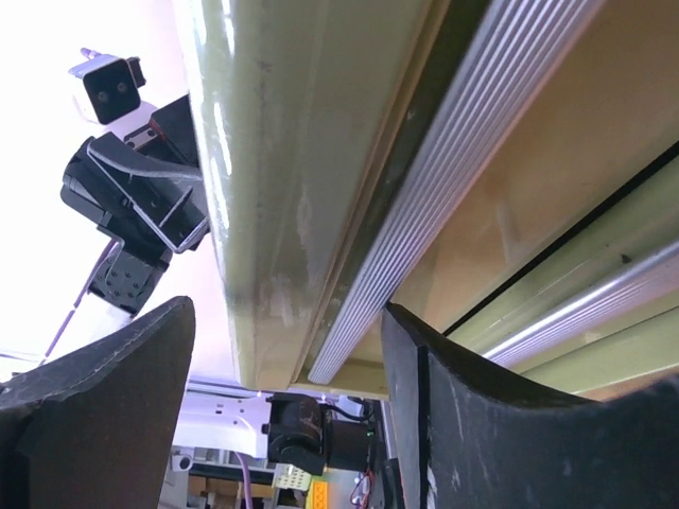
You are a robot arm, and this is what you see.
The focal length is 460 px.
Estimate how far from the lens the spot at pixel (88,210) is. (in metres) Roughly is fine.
0.41 m
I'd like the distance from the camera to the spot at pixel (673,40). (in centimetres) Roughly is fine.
10 cm
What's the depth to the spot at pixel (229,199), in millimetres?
99 mm
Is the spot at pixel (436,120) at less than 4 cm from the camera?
nope
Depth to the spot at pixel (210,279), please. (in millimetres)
843 mm
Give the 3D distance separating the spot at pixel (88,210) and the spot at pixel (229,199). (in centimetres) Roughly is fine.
38 cm
